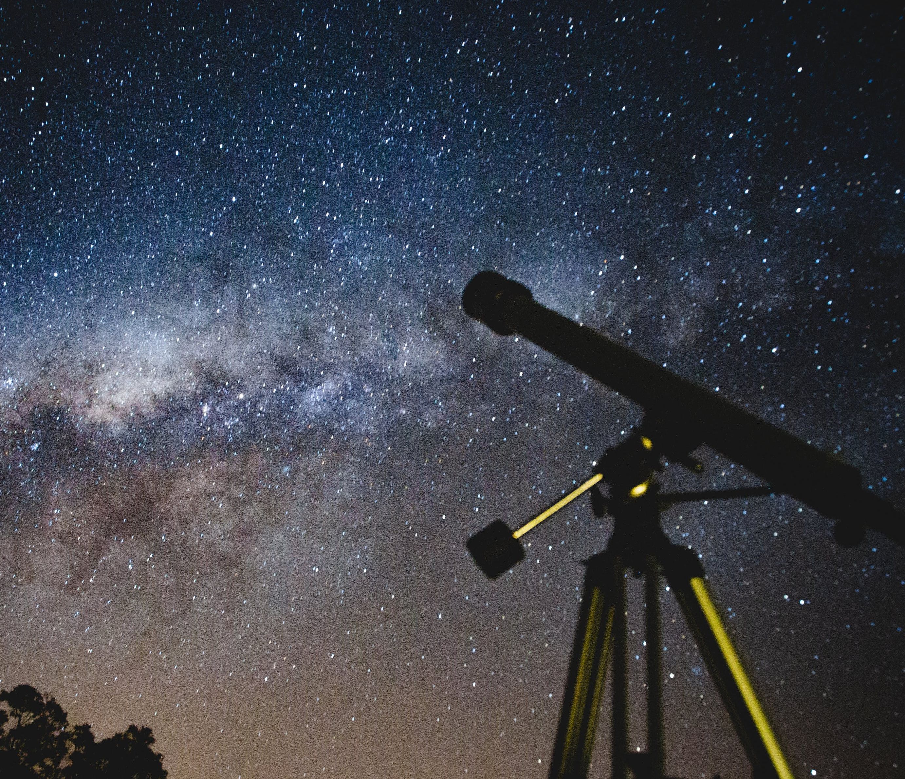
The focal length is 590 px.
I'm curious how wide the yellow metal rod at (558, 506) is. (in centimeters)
1.1 centimeters.
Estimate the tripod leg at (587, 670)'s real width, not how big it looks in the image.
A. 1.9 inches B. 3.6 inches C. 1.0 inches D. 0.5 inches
A. 1.9 inches
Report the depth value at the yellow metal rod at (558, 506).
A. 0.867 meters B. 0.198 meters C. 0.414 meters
A. 0.867 meters
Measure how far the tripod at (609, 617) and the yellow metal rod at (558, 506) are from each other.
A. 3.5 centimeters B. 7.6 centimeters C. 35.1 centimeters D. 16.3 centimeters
D. 16.3 centimeters
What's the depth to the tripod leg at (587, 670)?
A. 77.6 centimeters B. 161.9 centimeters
A. 77.6 centimeters
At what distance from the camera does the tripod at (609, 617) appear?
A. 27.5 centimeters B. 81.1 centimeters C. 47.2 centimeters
B. 81.1 centimeters
